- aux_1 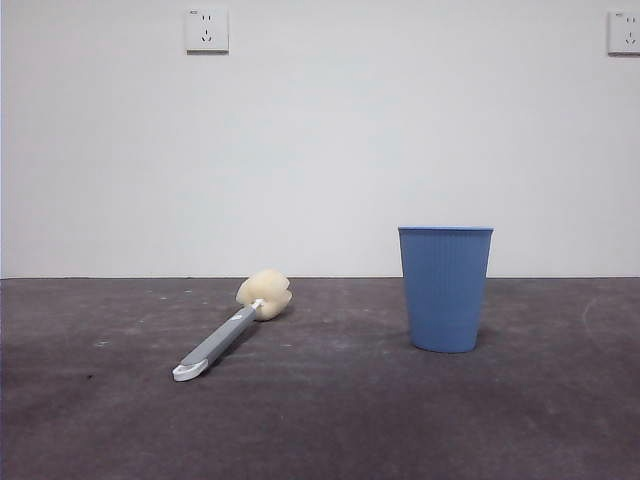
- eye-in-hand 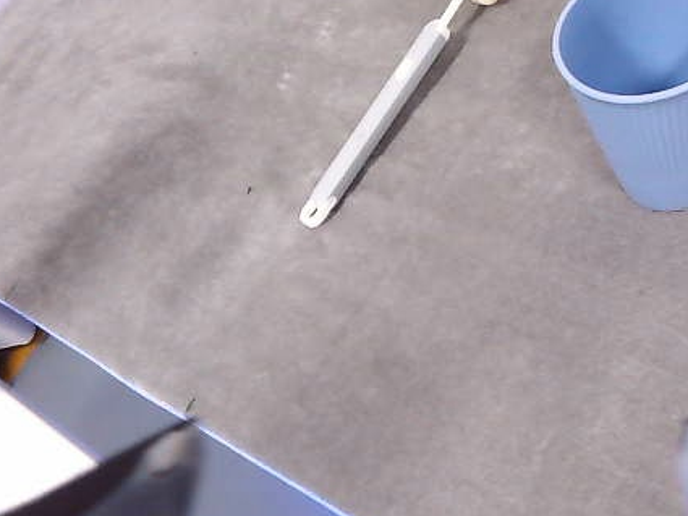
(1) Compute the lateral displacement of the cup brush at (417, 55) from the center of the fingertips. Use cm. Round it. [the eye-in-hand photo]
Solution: left 2 centimeters
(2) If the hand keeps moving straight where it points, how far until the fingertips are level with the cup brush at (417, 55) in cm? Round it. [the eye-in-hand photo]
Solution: roughly 40 centimeters
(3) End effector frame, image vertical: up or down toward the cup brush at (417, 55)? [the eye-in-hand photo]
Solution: up
